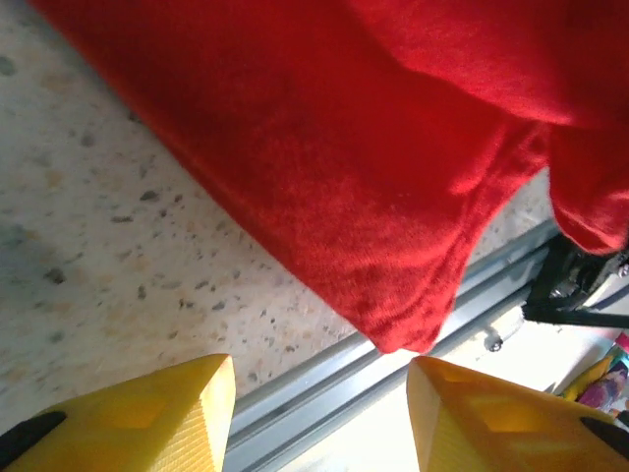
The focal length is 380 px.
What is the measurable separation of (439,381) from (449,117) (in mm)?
62

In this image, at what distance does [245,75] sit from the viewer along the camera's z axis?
64 millimetres

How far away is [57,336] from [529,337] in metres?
0.293

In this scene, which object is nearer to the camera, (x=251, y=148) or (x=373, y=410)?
(x=251, y=148)

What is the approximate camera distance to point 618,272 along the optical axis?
0.247m

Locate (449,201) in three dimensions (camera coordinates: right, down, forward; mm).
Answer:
(38, -10, 106)

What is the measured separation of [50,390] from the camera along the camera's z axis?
7.9 centimetres

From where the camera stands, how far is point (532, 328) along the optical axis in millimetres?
267

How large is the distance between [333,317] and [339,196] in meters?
0.048

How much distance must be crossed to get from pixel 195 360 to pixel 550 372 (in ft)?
1.501

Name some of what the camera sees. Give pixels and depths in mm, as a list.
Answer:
- metal rail (324, 393): 148 mm
- red t-shirt (373, 167): 90 mm

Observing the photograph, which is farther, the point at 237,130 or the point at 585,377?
the point at 585,377

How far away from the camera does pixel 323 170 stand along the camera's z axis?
0.083 m

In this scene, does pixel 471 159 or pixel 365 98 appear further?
pixel 471 159

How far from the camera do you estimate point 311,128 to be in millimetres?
76

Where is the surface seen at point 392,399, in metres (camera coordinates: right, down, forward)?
(0.039, 0.083, 0.192)

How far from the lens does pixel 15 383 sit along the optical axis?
74 millimetres

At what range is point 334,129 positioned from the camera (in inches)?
3.12
